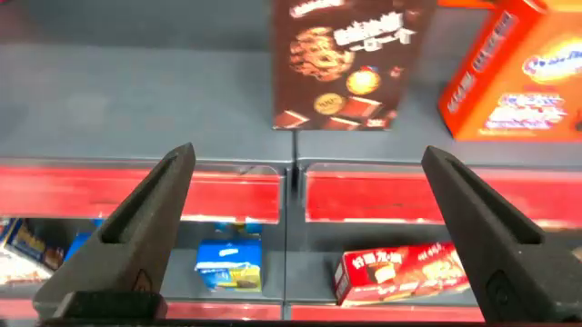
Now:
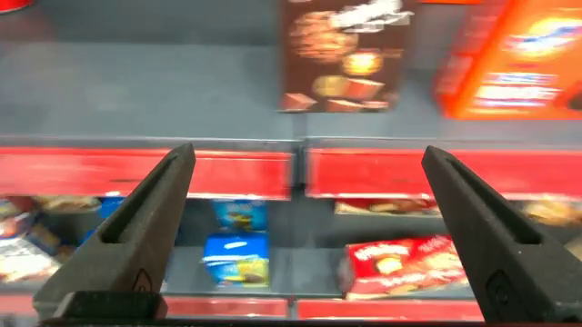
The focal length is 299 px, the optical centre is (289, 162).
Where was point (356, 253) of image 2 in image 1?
[353, 261]
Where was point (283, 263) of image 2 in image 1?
[277, 267]
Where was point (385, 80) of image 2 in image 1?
[383, 99]
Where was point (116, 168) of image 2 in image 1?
[98, 188]
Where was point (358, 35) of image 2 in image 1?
[356, 54]
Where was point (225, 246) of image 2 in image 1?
[217, 253]
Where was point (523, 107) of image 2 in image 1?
[529, 129]
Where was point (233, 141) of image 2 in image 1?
[222, 162]
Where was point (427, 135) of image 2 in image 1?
hidden
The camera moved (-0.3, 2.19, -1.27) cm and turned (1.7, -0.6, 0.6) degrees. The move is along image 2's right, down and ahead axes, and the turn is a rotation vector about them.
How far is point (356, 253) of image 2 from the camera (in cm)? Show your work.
Same point in image 1: (353, 261)
Lens distortion: small
Corrected for the turn = (353, 261) rotated by (-1.7, 0.6, -0.6) degrees = (358, 270)
Parallax in y = 270 - 253 = 17 px
Pixels from centre = 270 - 162 = 108 px
Depth = (focal length * move down - pixels from centre * move ahead) / parallax = (299 * 2.19 - 108 * (-1.27)) / 17 = (654.81 - (-137.16)) / 17 = 791.97 / 17 = 46.6 cm
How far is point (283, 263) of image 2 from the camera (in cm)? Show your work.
Same point in image 1: (277, 267)
Lens distortion: small
Corrected for the turn = (277, 267) rotated by (-1.7, 0.6, -0.6) degrees = (281, 277)
Parallax in y = 277 - 263 = 14 px
Pixels from centre = 277 - 162 = 115 px
Depth = (focal length * move down - pixels from centre * move ahead) / parallax = (299 * 2.19 - 115 * (-1.27)) / 14 = (654.81 - (-146.05)) / 14 = 800.86 / 14 = 57.2 cm
